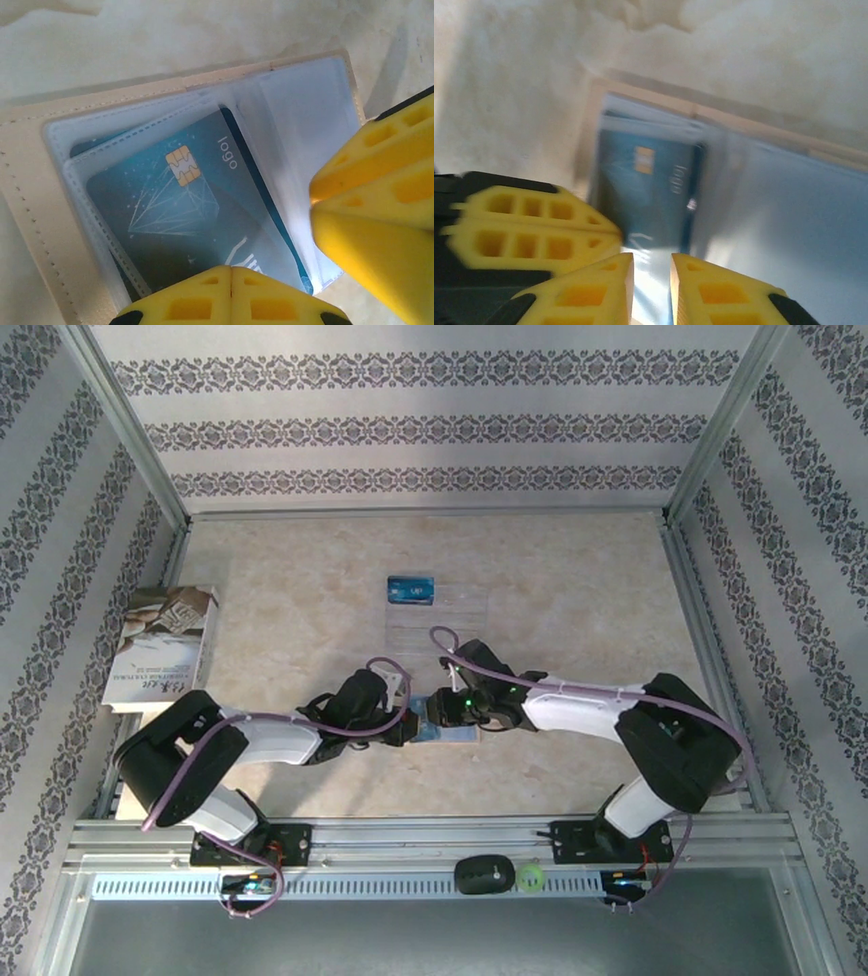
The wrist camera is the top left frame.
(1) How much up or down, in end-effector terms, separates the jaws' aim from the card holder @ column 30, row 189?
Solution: The vertical component of the card holder @ column 30, row 189's offset from the gripper axis, in the wrist image, is 1.4 in up.
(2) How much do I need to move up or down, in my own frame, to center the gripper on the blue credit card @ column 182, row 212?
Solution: In the tool frame, the blue credit card @ column 182, row 212's up/down displacement from the approach line is 0.8 in up.
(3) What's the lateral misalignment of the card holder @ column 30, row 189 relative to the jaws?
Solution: The left/right displacement of the card holder @ column 30, row 189 relative to the tool tip is 2.1 in left.
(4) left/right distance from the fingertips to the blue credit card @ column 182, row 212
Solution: Relative to the jaws, the side-to-side position of the blue credit card @ column 182, row 212 is 0.6 in left.
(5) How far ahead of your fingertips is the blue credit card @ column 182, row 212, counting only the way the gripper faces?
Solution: Ignoring sideways offset, the blue credit card @ column 182, row 212 is ahead of the fingertips along the gripper's axis by 0.4 in.
